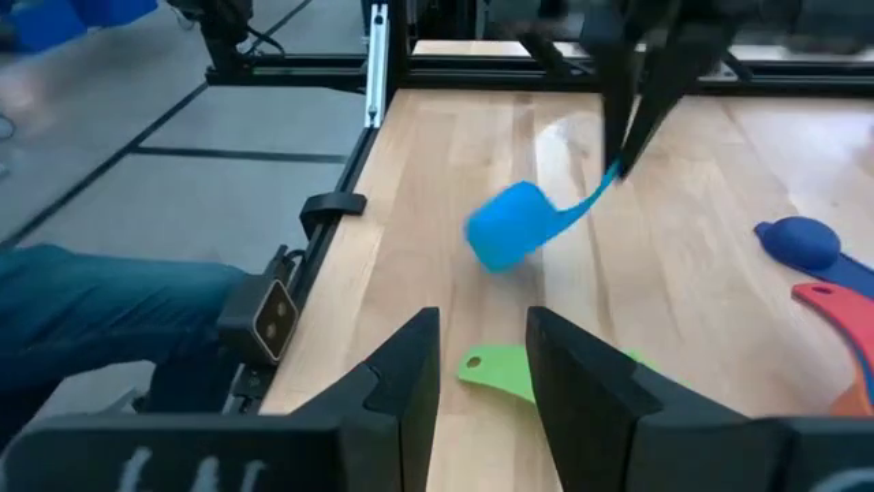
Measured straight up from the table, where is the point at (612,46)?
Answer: 177 millimeters.
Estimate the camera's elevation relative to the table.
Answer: 264 millimeters.
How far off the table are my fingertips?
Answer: 174 millimeters.
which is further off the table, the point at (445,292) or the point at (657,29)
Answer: The point at (657,29).
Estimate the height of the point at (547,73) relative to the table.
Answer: 20 millimeters.
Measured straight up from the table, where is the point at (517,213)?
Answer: 75 millimeters.
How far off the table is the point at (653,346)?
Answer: 0 millimeters.
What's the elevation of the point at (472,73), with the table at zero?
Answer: 16 millimeters.
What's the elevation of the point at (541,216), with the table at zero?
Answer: 75 millimeters.
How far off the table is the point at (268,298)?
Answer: 48 millimeters.
